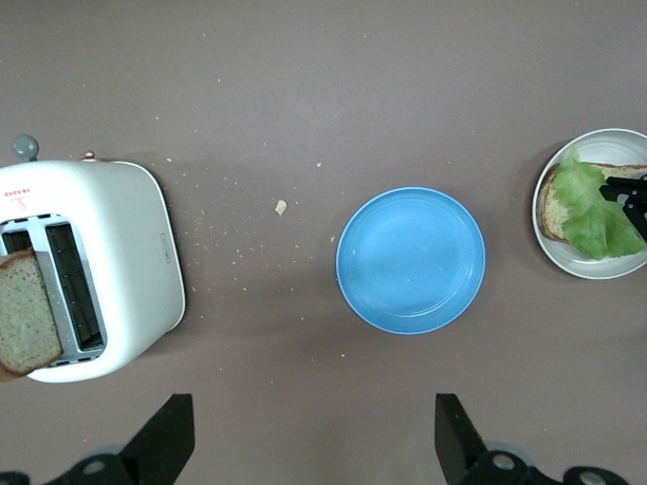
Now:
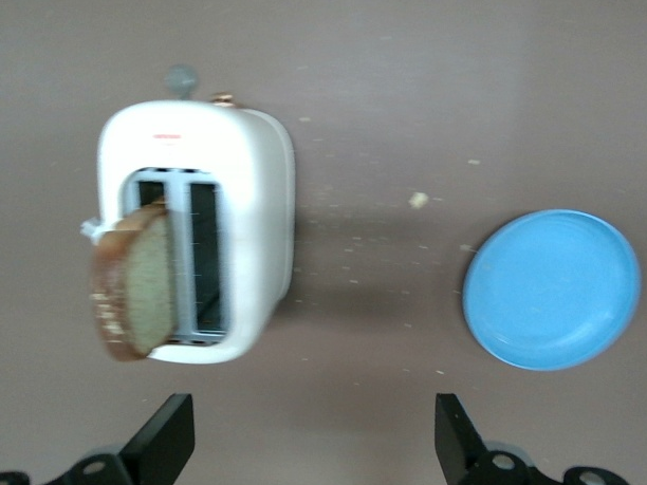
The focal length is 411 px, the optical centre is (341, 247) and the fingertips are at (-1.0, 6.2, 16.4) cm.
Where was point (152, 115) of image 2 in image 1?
[4, 178]
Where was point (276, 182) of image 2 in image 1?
[137, 214]
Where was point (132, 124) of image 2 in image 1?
out of view
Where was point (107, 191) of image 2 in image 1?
out of view
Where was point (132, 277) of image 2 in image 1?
out of view
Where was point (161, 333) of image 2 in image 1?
[42, 355]
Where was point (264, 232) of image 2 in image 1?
[124, 256]
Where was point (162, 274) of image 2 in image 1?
[34, 305]
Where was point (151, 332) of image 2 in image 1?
[28, 353]
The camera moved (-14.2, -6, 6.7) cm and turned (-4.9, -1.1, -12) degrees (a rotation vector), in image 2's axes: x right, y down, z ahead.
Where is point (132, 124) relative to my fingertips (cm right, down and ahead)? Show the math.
Same point in image 1: out of view, so can't triangulate
Estimated depth ≈ 30.7 cm
Right of the camera ≈ -15.8 cm
Down from the camera ≈ -9.3 cm
From the fingertips = (right, down, depth) - fingertips = (-15.8, -9.3, 30.7) - (-1.0, 6.2, 16.4) = (-14.8, -15.5, 14.3) cm
Between the fingers? no
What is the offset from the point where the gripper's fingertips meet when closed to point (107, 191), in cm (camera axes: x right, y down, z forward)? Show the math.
Same point in image 1: out of view, so can't triangulate
Estimated depth ≈ 32.2 cm
Right of the camera ≈ -18.6 cm
Down from the camera ≈ -4.4 cm
From the fingertips = (right, down, depth) - fingertips = (-18.6, -4.4, 32.2) - (-1.0, 6.2, 16.4) = (-17.6, -10.6, 15.8) cm
Between the fingers? no
